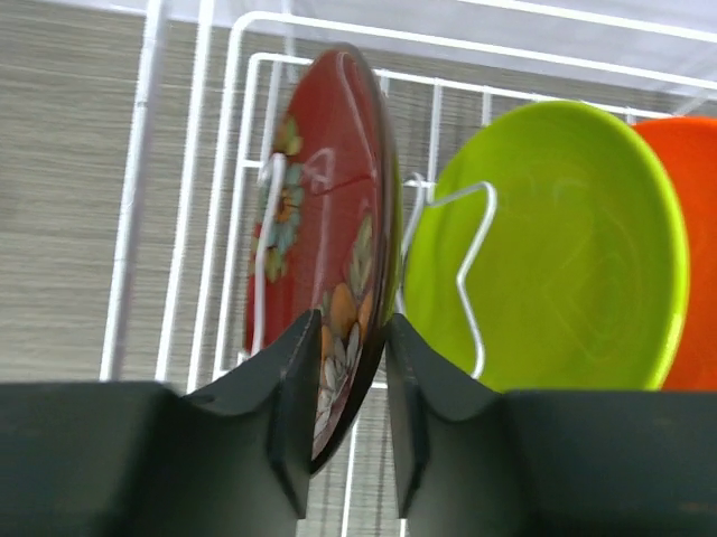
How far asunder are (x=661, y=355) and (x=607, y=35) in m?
0.200

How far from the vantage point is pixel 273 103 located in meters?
0.258

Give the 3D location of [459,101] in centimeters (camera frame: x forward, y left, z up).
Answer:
(27.3, -6.2, 10.4)

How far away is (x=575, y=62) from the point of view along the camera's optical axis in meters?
0.262

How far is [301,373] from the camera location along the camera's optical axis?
9.8cm

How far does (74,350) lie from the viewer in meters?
0.235

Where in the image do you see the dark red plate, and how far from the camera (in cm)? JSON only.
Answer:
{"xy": [325, 213], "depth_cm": 16.1}

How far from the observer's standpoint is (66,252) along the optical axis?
0.238 m

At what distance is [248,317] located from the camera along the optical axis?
0.212m

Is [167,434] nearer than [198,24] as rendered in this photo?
Yes

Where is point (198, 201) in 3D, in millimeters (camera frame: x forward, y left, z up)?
(250, 92, 38)

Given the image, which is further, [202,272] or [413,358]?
[202,272]

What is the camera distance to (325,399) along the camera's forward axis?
135 mm

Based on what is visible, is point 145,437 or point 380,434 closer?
point 145,437

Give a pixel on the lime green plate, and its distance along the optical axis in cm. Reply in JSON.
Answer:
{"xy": [560, 257], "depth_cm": 16.6}

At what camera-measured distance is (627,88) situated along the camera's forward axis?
0.285 meters

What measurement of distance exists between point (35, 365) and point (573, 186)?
0.275 meters

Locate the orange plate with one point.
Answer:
[701, 246]

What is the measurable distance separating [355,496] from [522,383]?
0.419 ft

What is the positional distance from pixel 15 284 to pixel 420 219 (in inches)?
8.83
